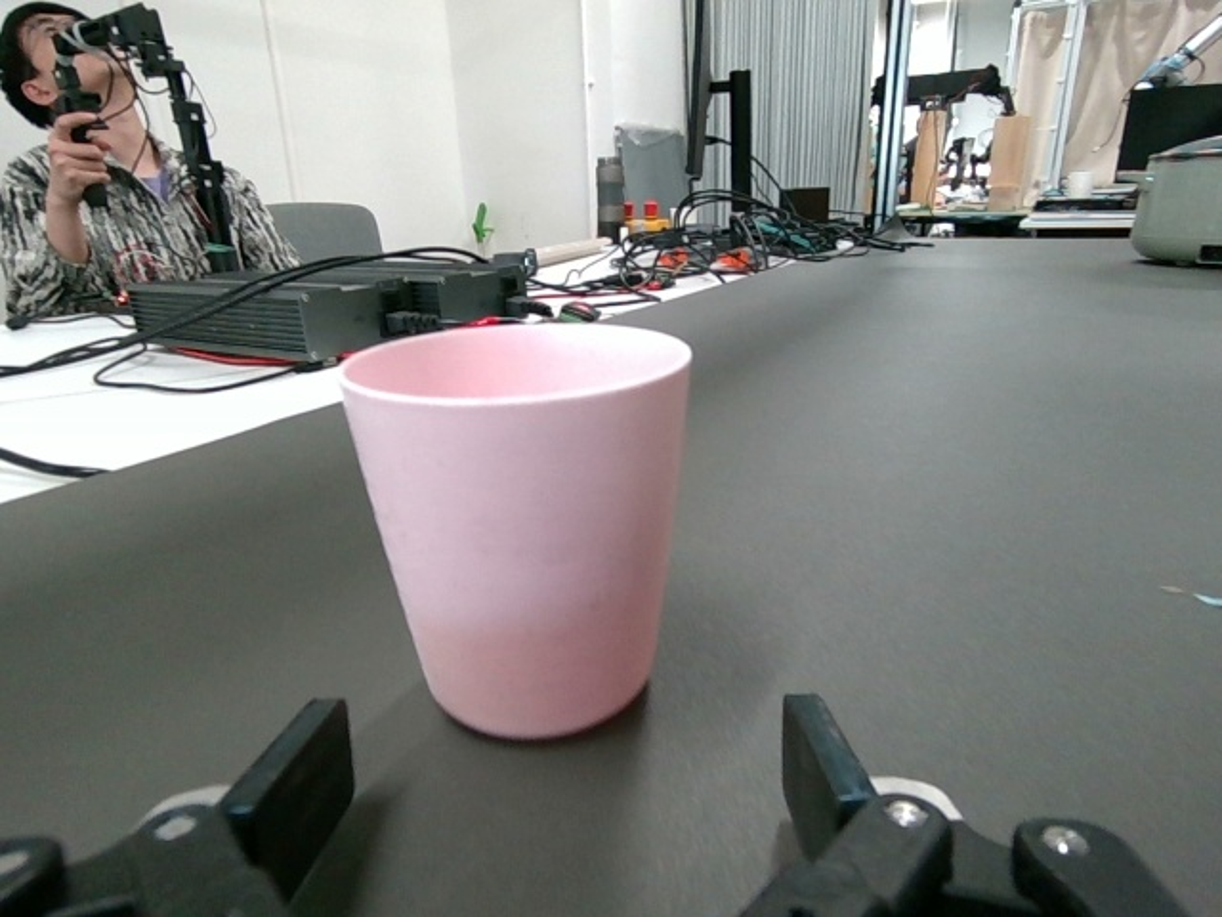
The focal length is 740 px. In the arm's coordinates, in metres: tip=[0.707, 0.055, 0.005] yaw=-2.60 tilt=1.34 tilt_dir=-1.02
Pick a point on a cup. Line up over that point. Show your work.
Cup: at (518, 545)
Where the gripper would land: (570, 746)
Gap right in the picture ≈ -0.005 m
Gap up in the picture ≈ -0.010 m (measured in the arm's xy plane; from this camera angle, the point appears above the landing spot)
Picture right, in the arm's axes = (cos(yaw), sin(yaw)) = (cos(-2.60), sin(-2.60)) = (-0.857, -0.516)
Picture up, in the arm's axes = (-sin(yaw), cos(yaw)) = (0.516, -0.857)
Move = gap right * picture right + gap up * picture up = -0.005 * (-0.857, -0.516) + (-0.010) * (0.516, -0.857) = (-0.001, 0.011) m
Target = tip + move = (0.707, 0.055) + (-0.001, 0.011) = (0.706, 0.066) m
Distance to move = sqrt((-0.001)^2 + 0.011^2) = 0.011 m
Lined up to begin with (within 0.02 m)? 0.011 < 0.02, so yes
